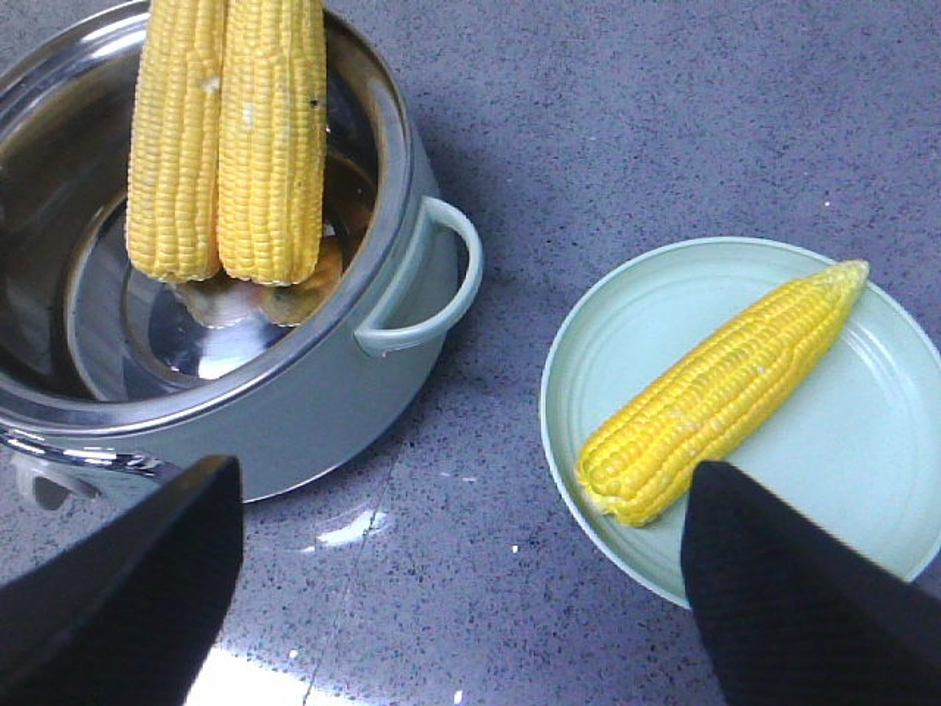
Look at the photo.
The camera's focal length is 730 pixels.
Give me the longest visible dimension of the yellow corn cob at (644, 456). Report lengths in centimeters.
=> I make the yellow corn cob at (644, 456) about 18.4 centimetres.
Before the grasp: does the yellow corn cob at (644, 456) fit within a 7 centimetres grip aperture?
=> Yes
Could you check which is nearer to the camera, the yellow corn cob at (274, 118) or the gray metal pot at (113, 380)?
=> The yellow corn cob sits closer.
